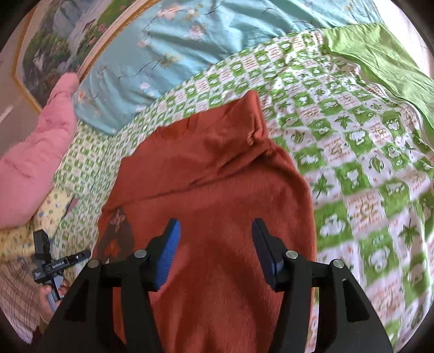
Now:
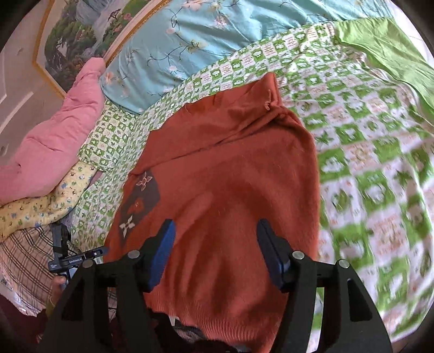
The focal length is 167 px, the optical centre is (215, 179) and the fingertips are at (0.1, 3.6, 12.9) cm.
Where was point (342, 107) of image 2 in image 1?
[342, 139]
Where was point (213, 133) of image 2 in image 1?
[189, 169]
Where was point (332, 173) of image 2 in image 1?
[332, 236]
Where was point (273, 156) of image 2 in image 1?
[259, 210]
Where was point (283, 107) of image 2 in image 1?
[269, 139]
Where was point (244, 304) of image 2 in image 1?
out of view
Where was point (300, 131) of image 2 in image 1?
[292, 176]
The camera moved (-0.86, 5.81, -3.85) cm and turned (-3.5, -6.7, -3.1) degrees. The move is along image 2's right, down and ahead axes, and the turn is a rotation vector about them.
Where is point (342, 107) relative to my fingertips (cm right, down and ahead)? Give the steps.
Match in image 1: (342, 139)
Lens distortion: too large to triangulate
Depth by eye ~ 18.6 cm
Right of the camera ~ 20.0 cm
Down from the camera ~ -11.1 cm
From the fingertips = (right, down, depth) - fingertips = (20.0, -11.1, 18.6) - (0.1, 3.6, 12.9) = (19.9, -14.7, 5.7) cm
If I closed now, would that point be between the fingertips? no
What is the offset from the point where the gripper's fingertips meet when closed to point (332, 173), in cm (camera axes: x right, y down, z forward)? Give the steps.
Match in image 1: (332, 236)
Lens distortion: too large to triangulate
Depth by eye ~ 15.0 cm
Right of the camera ~ 12.8 cm
Down from the camera ~ -0.7 cm
From the fingertips = (right, down, depth) - fingertips = (12.8, -0.7, 15.0) - (0.1, 3.6, 12.9) = (12.7, -4.3, 2.1) cm
If I closed now, would that point be between the fingertips? no
